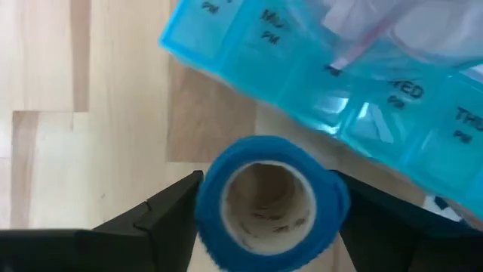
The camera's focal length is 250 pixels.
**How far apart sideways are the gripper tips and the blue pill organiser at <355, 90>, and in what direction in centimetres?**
right 3.2 cm

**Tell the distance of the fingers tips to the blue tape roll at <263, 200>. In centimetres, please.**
approximately 2.0 cm

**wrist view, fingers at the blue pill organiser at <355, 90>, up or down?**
up

